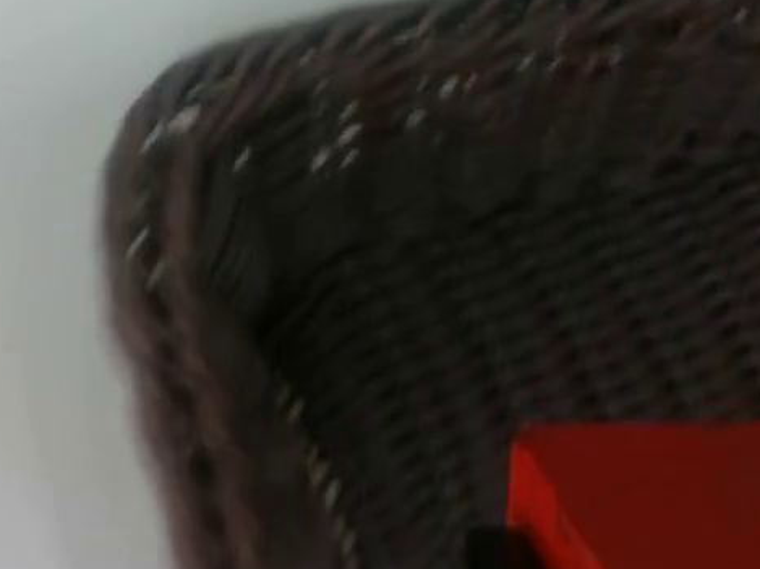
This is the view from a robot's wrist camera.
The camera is 9.7 in above the table.
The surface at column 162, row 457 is 2.7 in above the table.
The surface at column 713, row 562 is 6.2 in above the table.
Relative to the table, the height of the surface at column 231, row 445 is 2.7 in.
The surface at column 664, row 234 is 0.6 in above the table.
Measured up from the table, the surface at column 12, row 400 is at 0.0 in.
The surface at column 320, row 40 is 2.8 in above the table.
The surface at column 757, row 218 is 0.6 in above the table.
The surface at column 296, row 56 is 2.8 in above the table.
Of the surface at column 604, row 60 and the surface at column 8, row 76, the surface at column 8, row 76 is lower.
